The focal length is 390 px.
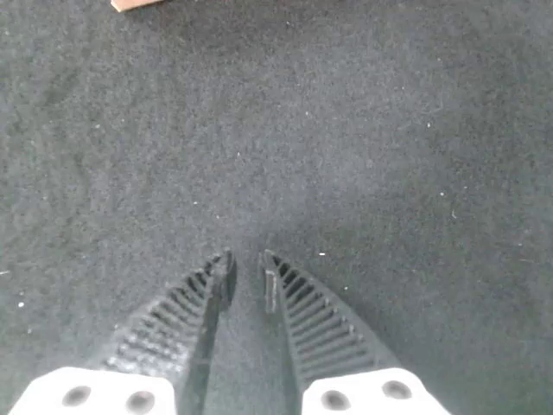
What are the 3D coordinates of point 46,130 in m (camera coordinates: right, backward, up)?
(-0.096, -0.159, 0.032)

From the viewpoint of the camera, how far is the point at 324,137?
158 millimetres

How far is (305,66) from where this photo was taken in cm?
16.0

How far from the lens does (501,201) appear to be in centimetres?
15.5

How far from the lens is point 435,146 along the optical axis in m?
0.157

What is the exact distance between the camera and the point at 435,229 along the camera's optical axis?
15.4 centimetres

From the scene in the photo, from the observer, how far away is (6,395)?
0.490 feet

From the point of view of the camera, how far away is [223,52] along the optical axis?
0.161 metres

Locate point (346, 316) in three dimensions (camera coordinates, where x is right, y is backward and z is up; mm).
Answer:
(16, -99, -28)

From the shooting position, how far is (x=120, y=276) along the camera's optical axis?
154 millimetres

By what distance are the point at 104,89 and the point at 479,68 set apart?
0.503 feet

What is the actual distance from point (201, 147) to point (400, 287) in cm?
9.7

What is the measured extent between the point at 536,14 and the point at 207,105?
14.1 centimetres

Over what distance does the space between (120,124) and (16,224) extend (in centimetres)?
5.7

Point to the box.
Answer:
(133,4)
